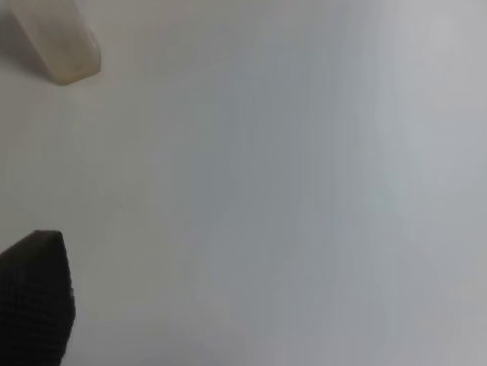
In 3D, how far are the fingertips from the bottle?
386 millimetres
